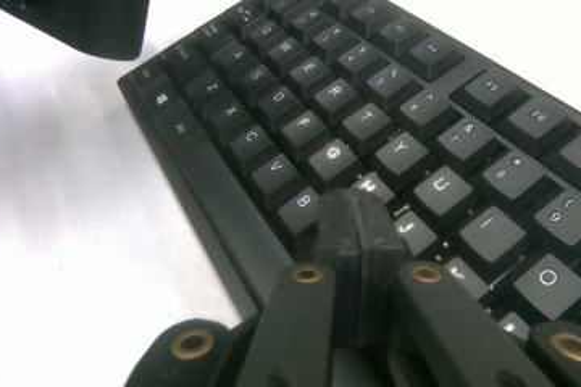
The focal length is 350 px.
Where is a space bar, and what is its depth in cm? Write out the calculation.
Pixel: (252, 247)
Edge pixels: (214, 231), (254, 207)
Size in the image = sqrt((254 - 214)^2 + (231 - 207)^2) = 47 px
Actual size ≈ 1.7 cm
Distance = focal length * actual size / size in the image = 350 * 1.7 / 47 = 12.7 cm
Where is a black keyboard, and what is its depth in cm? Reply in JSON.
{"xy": [312, 97], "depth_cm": 14.2}
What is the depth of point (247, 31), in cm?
17.2
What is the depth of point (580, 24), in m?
0.160
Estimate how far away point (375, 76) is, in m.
0.137
